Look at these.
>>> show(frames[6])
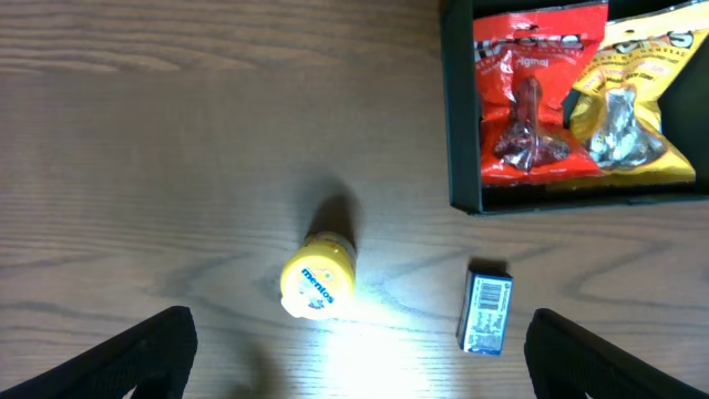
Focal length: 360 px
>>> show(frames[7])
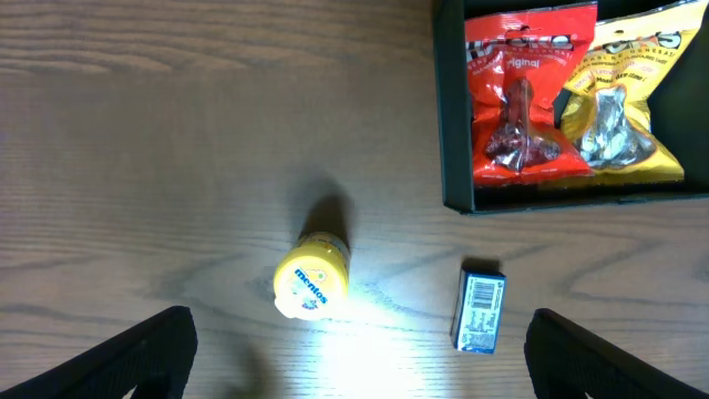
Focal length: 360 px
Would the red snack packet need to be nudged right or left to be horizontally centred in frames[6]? left
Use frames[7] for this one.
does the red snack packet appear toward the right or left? right
